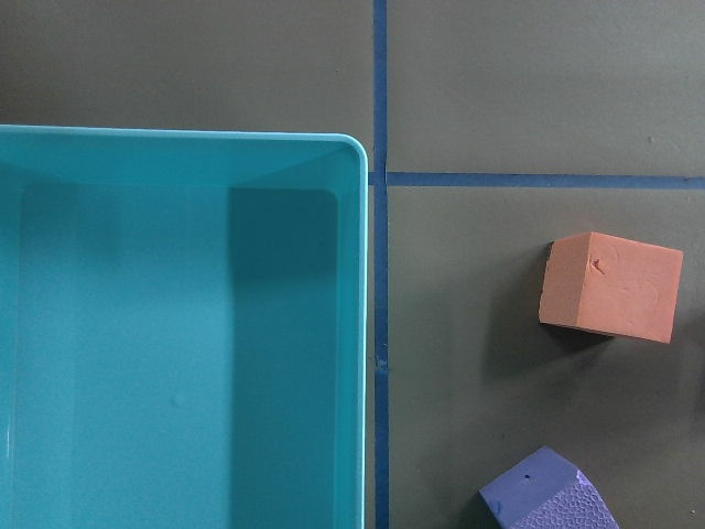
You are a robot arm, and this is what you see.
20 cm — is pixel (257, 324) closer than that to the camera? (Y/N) N
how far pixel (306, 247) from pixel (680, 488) ~33.7 cm
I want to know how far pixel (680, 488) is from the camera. ~38.6 cm
